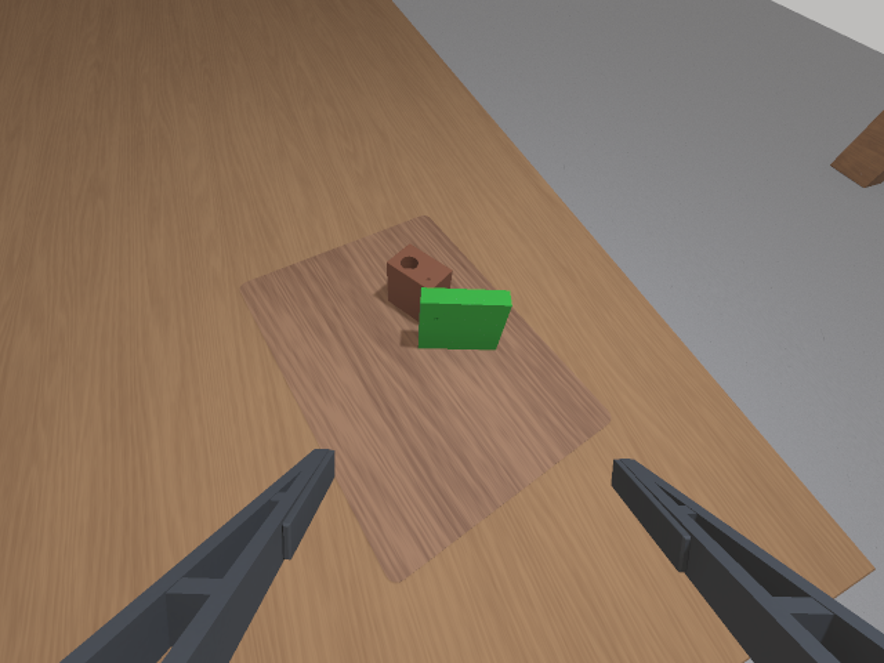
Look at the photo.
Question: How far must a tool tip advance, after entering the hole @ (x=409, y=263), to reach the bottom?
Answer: 0.8 inches

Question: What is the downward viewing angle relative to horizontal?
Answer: 56°

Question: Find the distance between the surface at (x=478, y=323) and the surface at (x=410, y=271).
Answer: 4.2 inches

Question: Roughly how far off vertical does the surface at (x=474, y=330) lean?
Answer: 0°

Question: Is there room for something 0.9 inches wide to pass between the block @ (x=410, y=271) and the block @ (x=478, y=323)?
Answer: no

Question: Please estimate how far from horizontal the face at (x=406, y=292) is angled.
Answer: 90°

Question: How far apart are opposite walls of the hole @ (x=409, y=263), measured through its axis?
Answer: 0.9 inches

